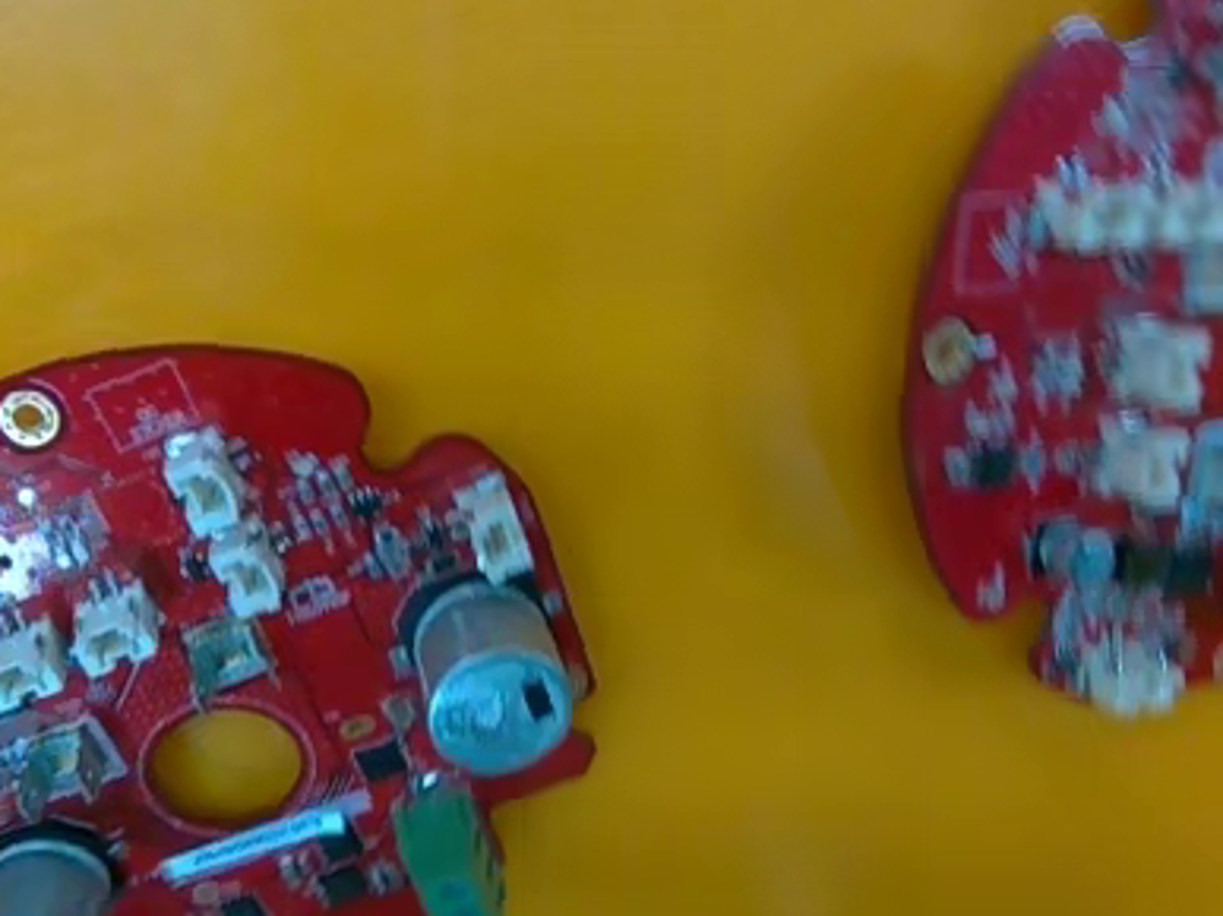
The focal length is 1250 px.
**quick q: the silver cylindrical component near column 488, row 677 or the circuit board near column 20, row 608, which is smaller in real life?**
the silver cylindrical component

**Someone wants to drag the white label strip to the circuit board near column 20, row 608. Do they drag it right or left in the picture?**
left

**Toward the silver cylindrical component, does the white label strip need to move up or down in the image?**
up

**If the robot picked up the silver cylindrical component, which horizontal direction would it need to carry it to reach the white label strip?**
left

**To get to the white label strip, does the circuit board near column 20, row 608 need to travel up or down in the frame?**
down

